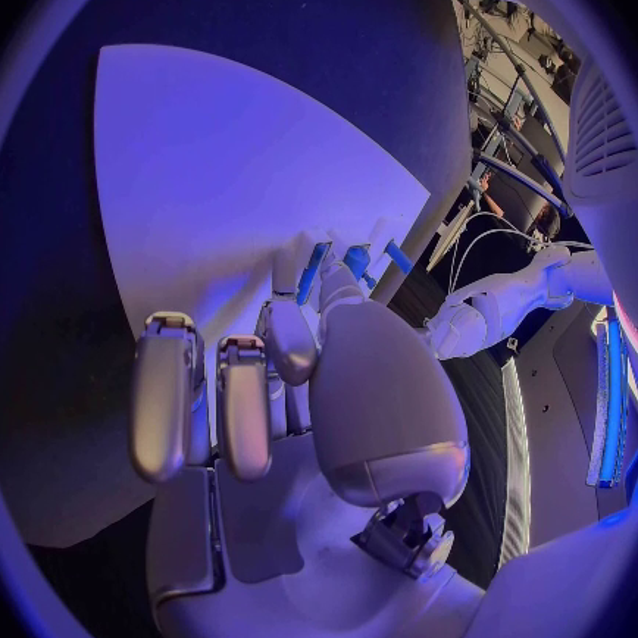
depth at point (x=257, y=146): 3 in
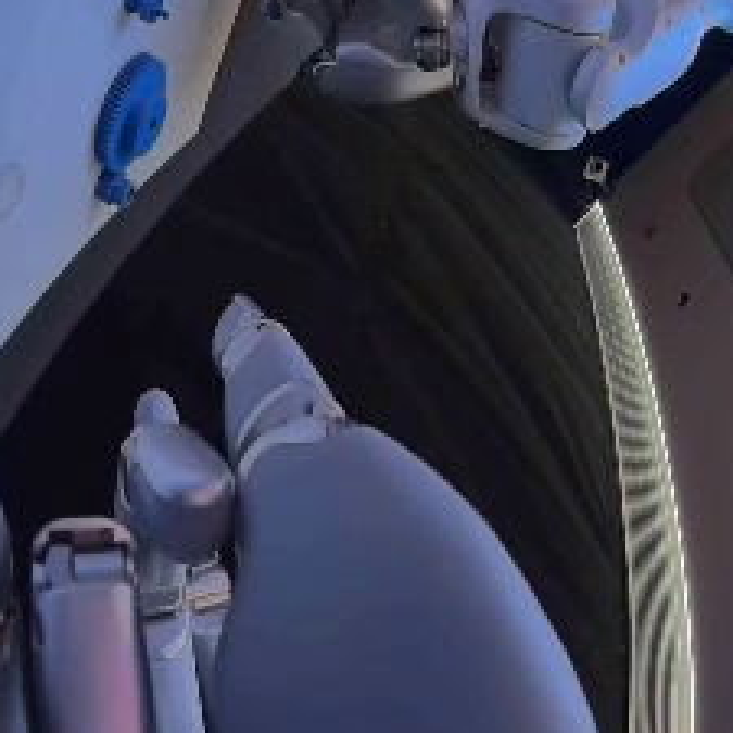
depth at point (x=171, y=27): 9 in
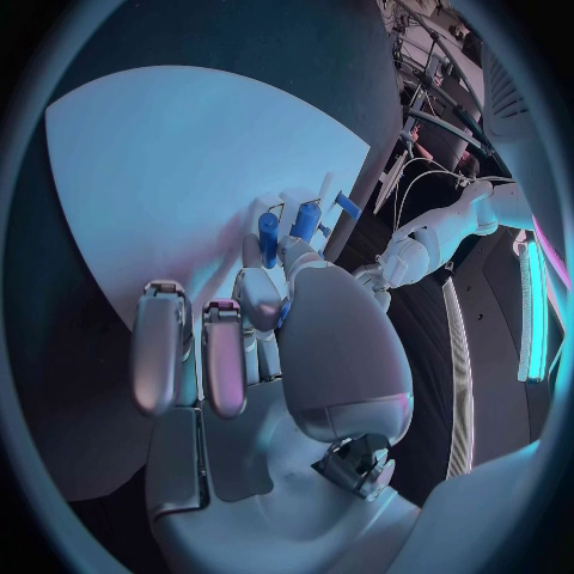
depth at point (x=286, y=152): 4 in
